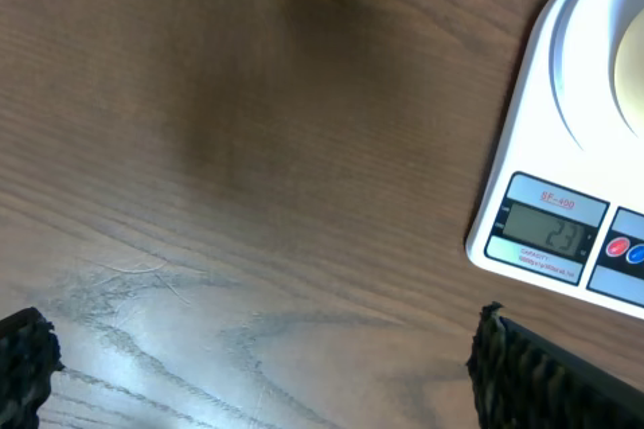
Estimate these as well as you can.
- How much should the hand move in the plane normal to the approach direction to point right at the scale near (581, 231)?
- To center the scale near (581, 231) on the tool axis, the gripper moves 19.3 centimeters right and 6.9 centimeters down.
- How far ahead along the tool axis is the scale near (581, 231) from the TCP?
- Only counting the approach direction, the scale is forward of the fingertip plane by 15.6 centimeters.
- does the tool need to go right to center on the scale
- yep
